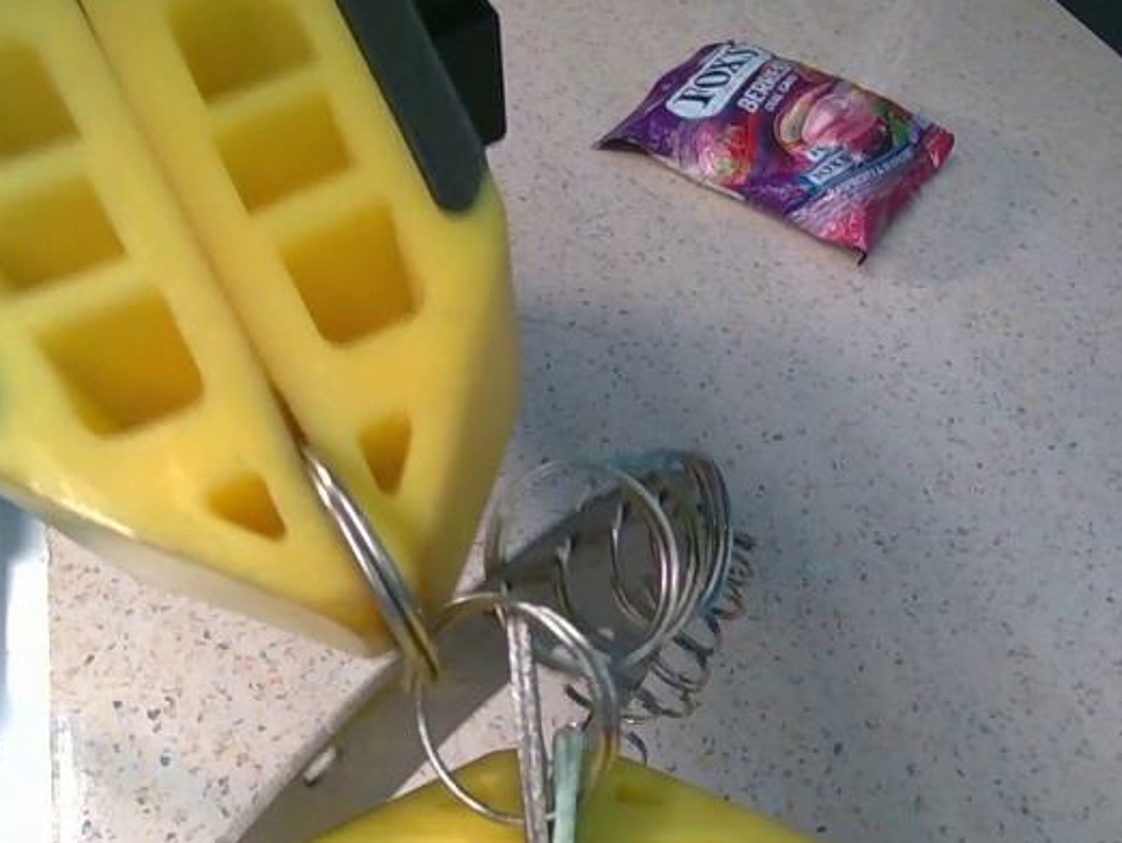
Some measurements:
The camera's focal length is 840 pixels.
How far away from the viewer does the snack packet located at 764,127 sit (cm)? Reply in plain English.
The depth of the snack packet located at 764,127 is 44.6 centimeters.
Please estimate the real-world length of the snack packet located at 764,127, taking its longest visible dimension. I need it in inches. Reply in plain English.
Along its longest axis, the snack packet located at 764,127 measures 6.2 inches.
